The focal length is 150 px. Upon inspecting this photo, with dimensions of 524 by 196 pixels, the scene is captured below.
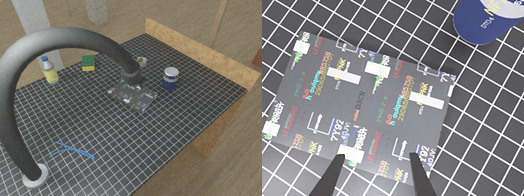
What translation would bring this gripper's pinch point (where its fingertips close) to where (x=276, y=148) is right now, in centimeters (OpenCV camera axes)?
(-15.0, 2.8, 9.9)

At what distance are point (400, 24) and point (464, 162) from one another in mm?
218

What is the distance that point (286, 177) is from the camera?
0.687 ft

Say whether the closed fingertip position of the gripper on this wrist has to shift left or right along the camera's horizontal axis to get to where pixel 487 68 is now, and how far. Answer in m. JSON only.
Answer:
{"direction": "right", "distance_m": 0.148}

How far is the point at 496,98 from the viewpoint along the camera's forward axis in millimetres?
218

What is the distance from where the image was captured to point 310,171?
0.210m

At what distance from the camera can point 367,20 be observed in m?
0.231

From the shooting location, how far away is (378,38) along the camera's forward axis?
228mm

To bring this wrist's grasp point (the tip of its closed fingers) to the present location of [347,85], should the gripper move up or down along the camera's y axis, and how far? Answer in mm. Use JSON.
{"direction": "up", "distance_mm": 58}

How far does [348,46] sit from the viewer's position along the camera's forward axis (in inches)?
8.24

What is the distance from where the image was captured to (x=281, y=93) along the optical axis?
20.4 centimetres

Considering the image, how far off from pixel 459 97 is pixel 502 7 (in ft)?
0.369

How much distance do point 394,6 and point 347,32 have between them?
0.082 meters

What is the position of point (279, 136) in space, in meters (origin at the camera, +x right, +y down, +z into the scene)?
(-0.146, 0.051, 0.198)

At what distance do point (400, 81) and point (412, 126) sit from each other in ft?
0.202

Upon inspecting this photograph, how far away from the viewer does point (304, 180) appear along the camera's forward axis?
0.685ft

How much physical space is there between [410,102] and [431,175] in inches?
4.10

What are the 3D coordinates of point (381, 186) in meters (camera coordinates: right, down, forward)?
(-0.016, 0.120, 0.207)

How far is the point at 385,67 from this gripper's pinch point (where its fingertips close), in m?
0.124

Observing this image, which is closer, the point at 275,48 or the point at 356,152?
the point at 356,152

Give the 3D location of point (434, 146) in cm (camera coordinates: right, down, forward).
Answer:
(5.3, 6.2, 19.6)

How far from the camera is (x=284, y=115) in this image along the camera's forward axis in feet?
0.659

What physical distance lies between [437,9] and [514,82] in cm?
15.7

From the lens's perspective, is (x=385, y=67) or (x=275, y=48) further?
(x=275, y=48)
